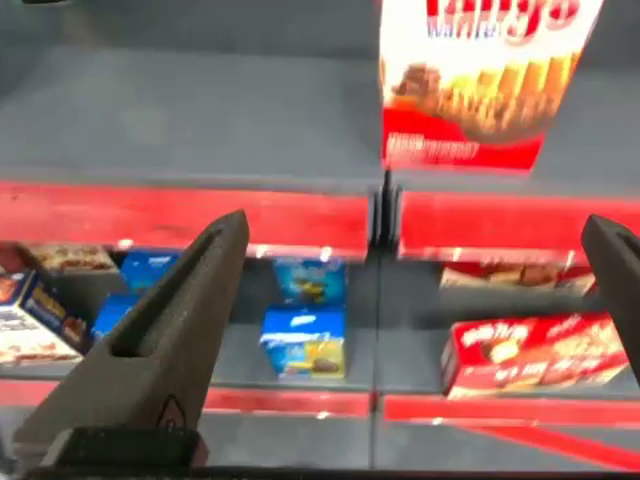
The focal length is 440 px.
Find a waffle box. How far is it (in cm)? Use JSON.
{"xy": [479, 55], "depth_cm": 21.1}
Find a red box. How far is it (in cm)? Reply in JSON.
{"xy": [559, 351], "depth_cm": 51.3}
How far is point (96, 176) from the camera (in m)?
0.280
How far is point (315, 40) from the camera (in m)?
0.378
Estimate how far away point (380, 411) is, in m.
0.591
